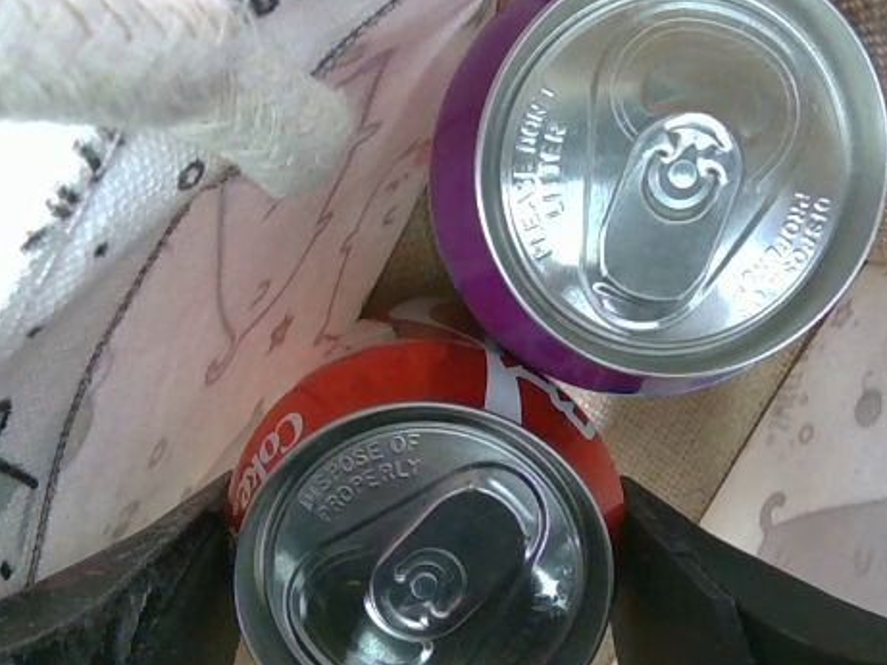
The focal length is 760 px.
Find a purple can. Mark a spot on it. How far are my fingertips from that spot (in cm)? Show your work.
Where the fingertips would meet: pixel (434, 489), depth: about 14.9 cm
Purple can: pixel (660, 148), depth: about 9.3 cm
Ahead = object depth - fingertip depth = 9.3 - 14.9 = -5.6 cm
Right of the fingertips: about 2.9 cm
Down from the fingertips: about -4.9 cm
Total distance = sqrt(ahead^2 + right^2 + down^2) = sqrt((-5.6)^2 + 2.9^2 + (-4.9)^2) = 8.0 cm
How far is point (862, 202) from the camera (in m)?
0.096
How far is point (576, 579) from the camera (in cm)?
10.7
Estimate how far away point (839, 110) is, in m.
0.093
